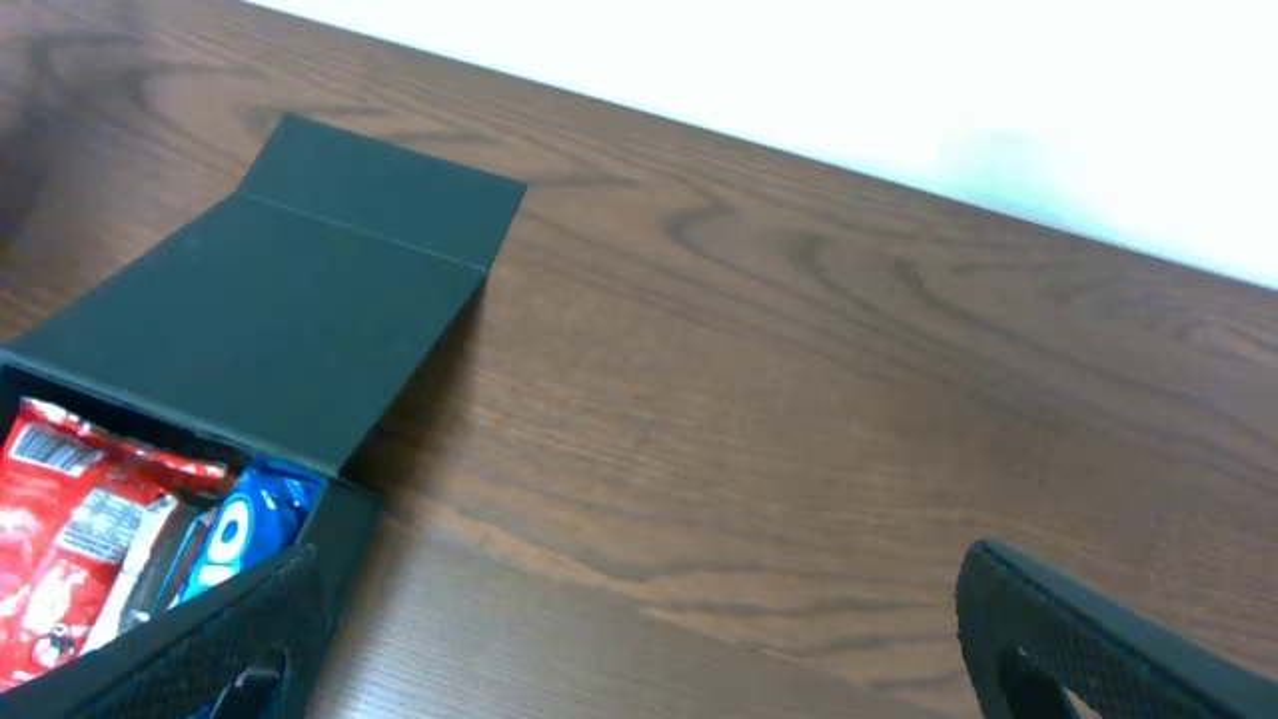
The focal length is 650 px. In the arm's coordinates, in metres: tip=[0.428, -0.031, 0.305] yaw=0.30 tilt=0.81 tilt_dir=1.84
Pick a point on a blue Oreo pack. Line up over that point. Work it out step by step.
Blue Oreo pack: pixel (264, 510)
Where the gripper would land: (616, 610)
Gap right in the picture ~ -0.178 m
Gap up in the picture ~ 0.044 m
Picture right, in the arm's axes = (cos(yaw), sin(yaw)) = (cos(0.30), sin(0.30)) = (0.955, 0.296)
Picture up, in the arm's axes = (-sin(yaw), cos(yaw)) = (-0.296, 0.955)
Move = gap right * picture right + gap up * picture up = -0.178 * (0.955, 0.296) + 0.044 * (-0.296, 0.955) = (-0.183, -0.011) m
New position = tip + move = (0.428, -0.031) + (-0.183, -0.011) = (0.245, -0.042) m
Length of the move = sqrt((-0.183)**2 + (-0.011)**2) = 0.183 m
Lined up already (within 0.02 m)? 0.183 >= 0.02, so no
